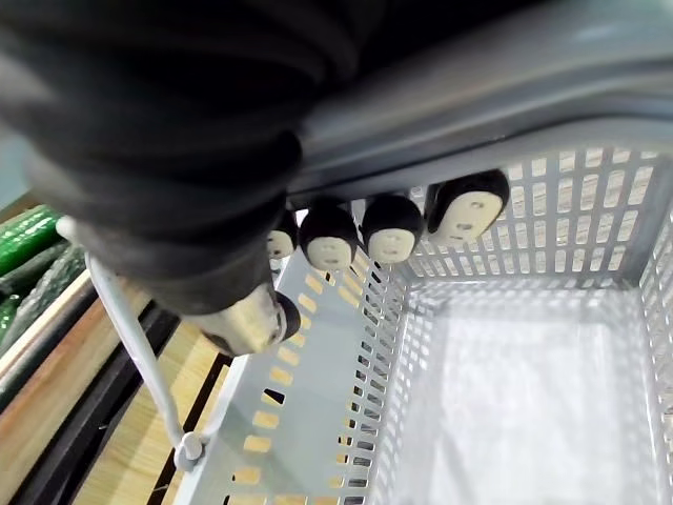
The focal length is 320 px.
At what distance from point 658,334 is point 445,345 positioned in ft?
0.53

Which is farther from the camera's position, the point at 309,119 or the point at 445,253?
the point at 445,253

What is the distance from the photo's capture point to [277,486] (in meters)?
0.19

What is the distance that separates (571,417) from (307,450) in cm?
21.9

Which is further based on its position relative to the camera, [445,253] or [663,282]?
[445,253]

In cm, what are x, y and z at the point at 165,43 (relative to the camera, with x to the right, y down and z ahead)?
(-2.0, -2.8, 3.9)

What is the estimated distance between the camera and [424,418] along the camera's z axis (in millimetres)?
305

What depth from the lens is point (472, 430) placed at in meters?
0.28

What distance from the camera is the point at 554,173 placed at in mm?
210

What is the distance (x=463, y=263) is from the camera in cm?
32.5

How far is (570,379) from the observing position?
272 millimetres

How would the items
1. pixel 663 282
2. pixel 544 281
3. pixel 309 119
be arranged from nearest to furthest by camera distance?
pixel 309 119 → pixel 663 282 → pixel 544 281

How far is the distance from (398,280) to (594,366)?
186 mm

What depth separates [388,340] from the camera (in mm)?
335

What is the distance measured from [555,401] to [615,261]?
0.421 feet

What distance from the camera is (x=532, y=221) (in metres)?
0.25

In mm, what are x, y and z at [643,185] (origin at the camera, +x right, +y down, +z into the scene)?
(201, -51, 200)

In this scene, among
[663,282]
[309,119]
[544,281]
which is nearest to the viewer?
[309,119]

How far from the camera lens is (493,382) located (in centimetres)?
29.6

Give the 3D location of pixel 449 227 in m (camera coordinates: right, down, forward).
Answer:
(0.034, -0.011, 0.090)

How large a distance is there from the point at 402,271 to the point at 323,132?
0.31 meters

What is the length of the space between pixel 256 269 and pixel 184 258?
1.6 centimetres
